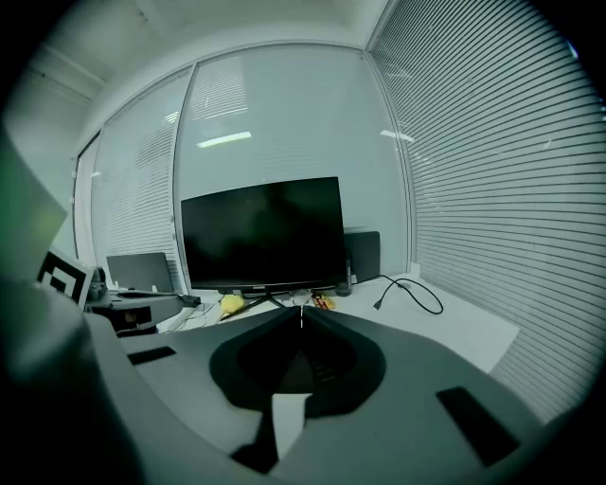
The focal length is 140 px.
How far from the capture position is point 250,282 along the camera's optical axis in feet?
1.539

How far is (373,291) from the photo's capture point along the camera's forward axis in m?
0.563

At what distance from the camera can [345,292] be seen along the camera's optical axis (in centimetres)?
55.7

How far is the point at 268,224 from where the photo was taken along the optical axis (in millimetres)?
457

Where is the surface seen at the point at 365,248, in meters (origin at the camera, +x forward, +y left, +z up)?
(0.628, -0.282, -0.040)

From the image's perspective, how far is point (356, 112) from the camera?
600 millimetres

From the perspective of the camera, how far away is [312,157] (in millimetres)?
619

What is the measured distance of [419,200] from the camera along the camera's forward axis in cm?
61.5

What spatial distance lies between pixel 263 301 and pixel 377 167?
83.2 centimetres

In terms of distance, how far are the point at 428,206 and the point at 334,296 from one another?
2.075 feet

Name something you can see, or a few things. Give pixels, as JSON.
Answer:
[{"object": "black cable", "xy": [412, 291]}]

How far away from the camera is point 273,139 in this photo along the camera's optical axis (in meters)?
0.594

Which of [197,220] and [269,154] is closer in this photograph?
[197,220]

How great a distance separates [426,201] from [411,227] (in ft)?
0.539

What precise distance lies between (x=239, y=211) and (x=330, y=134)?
57.5 centimetres

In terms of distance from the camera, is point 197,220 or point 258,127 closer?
point 197,220

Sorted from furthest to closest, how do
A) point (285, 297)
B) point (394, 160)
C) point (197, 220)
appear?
point (394, 160) → point (285, 297) → point (197, 220)

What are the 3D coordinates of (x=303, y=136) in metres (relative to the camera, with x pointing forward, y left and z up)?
(0.603, 0.007, 0.500)
